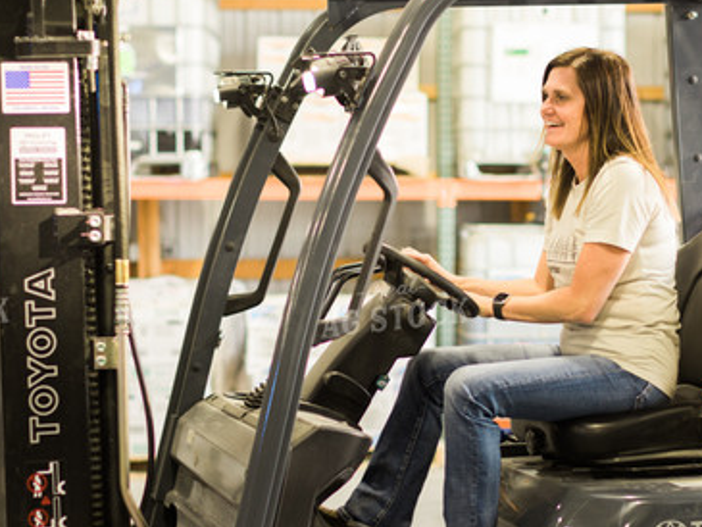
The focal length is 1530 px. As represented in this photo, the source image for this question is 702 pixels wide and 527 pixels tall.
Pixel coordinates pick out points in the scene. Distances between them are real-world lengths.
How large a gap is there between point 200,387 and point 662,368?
1262 millimetres

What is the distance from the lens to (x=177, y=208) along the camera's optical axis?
12.1 m

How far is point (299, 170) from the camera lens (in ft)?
35.5

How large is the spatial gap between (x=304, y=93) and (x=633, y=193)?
860 mm

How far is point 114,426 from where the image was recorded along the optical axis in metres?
3.81

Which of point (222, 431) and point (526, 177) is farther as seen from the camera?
point (526, 177)

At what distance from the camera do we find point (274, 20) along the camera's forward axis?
40.1ft

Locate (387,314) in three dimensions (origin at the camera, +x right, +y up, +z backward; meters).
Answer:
(0.09, -0.13, -3.87)

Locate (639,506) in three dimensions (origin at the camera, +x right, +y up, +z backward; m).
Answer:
(0.70, -0.59, -3.65)

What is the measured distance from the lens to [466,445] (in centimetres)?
374

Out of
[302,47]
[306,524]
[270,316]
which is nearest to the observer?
[306,524]

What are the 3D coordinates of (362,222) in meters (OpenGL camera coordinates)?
(0.10, 0.34, -12.56)

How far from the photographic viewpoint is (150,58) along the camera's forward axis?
10487 mm

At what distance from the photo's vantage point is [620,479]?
150 inches

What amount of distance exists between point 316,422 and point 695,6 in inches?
69.4

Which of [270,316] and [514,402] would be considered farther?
[270,316]

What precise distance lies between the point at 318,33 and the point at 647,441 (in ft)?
4.61

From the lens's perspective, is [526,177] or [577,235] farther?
[526,177]

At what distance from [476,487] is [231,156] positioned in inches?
319

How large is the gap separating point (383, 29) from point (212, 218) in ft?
6.69

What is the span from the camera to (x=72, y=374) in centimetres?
376

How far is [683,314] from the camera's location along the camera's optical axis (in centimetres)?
407

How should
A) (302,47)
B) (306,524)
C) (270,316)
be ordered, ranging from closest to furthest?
(306,524) → (302,47) → (270,316)
